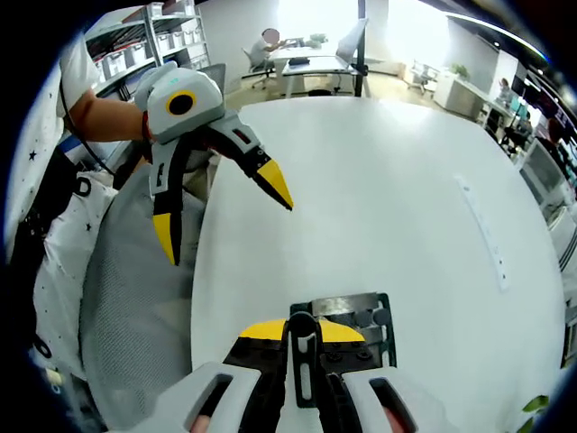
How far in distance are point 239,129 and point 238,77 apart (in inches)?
159.98

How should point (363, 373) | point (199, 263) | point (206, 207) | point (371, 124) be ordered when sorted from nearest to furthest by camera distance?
1. point (363, 373)
2. point (199, 263)
3. point (206, 207)
4. point (371, 124)

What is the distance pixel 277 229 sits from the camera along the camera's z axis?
12.16 inches

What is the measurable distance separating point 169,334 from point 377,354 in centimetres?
30.3

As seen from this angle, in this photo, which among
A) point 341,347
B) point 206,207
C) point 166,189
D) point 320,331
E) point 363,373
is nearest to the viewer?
point 363,373

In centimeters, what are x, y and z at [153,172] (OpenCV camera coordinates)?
(-13.8, -5.4, 13.9)

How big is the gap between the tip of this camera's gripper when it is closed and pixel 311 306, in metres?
0.090

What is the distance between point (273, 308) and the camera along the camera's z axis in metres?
0.246

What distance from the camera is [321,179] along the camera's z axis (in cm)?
35.8

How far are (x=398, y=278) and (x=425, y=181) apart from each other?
239mm

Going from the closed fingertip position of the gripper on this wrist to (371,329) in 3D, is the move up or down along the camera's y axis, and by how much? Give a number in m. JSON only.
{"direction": "down", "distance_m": 0.051}

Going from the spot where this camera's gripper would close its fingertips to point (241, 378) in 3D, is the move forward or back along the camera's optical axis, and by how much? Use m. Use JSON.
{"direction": "back", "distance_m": 0.078}

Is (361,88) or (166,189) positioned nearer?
(166,189)

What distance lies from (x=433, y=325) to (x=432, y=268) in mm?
94

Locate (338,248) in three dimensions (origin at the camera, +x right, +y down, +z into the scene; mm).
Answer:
(62, 29, 286)

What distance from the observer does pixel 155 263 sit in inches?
9.91

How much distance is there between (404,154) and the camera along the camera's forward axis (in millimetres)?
392

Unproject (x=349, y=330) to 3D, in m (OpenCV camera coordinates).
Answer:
(0.028, 0.054, 0.090)

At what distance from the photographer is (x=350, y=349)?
0.071m

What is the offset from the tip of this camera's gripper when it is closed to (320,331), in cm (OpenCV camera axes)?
(0.8, -0.6, -3.2)

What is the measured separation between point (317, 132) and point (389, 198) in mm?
255

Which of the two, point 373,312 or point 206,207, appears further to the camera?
point 206,207

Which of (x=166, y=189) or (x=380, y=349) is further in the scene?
(x=380, y=349)

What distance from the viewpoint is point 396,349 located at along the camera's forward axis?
202mm

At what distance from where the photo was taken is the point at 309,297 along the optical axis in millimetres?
252

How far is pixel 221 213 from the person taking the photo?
335 millimetres

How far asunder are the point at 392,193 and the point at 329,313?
10.14 inches
